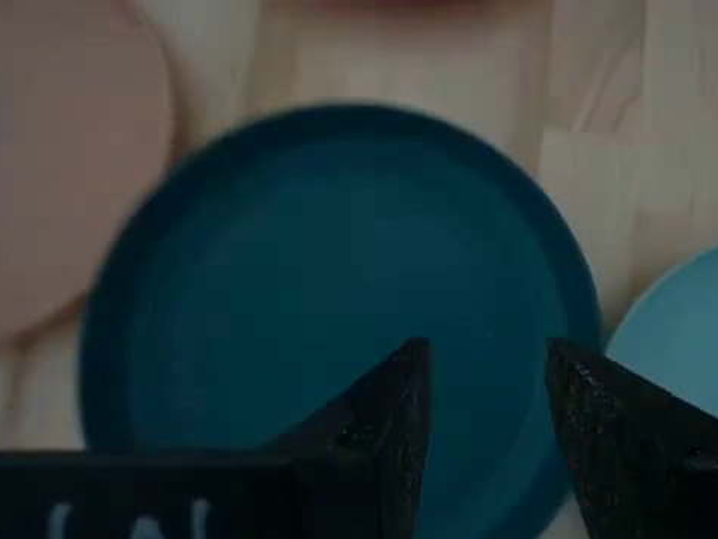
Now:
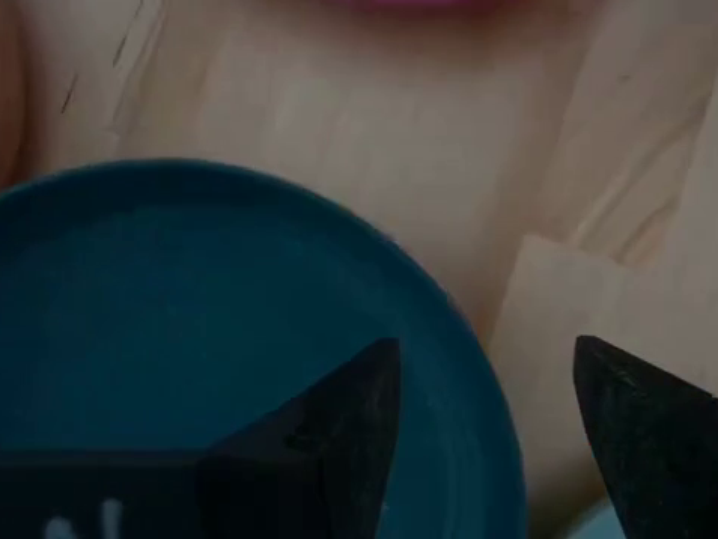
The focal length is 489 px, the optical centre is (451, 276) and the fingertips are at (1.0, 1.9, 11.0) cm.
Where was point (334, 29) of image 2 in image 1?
[375, 23]
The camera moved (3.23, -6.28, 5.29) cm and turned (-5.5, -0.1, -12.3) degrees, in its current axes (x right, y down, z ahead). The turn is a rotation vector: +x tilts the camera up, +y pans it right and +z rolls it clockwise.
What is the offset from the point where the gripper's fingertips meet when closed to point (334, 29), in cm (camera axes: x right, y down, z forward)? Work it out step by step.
Same point in image 1: (375, 23)
Lens distortion: small
With the camera's turn undone = (375, 23) rotated by (5.5, 0.1, 12.3) degrees = (436, -51)
Disparity in x = 436 - 334 = 102 px
Pixels from centre = 436 - 451 = -15 px
Depth = (focal length * move right - pixels from centre * move ahead) / disparity = (489 * 3.23 - (-15) * 5.29) / 102 = (1579.47 - (-79.35)) / 102 = 1658.82 / 102 = 16.3 cm
Right of the camera = (x - centre x) * depth / focal length = (334 - 451) * 16.3 / 489 = -3.9 cm
Down from the camera = (y - centre y) * depth / focal length = (29 - 276) * 16.3 / 489 = -8.2 cm
From the fingertips = (right, down, depth) - fingertips = (-3.9, -8.2, 16.3) - (1.0, 1.9, 11.0) = (-4.9, -10.1, 5.3) cm
Between the fingers? no
